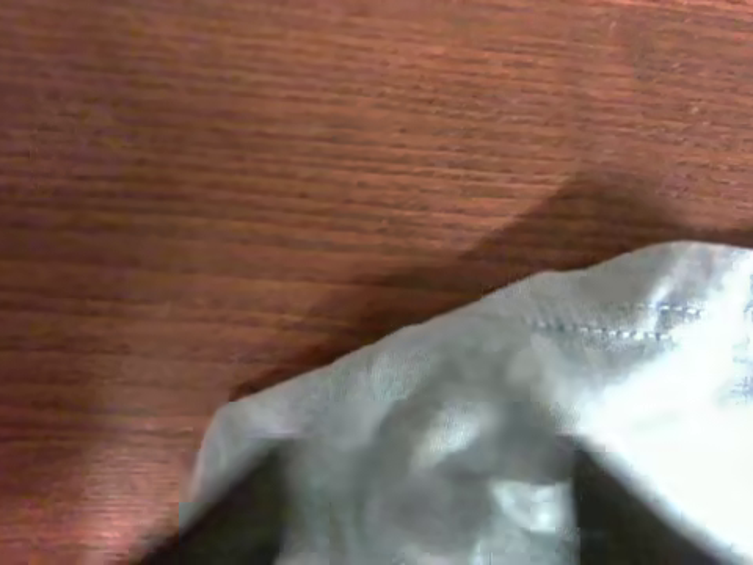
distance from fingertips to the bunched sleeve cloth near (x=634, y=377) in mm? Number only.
49
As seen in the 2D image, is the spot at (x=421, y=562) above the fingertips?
no
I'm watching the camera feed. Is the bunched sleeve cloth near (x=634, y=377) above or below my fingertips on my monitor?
above
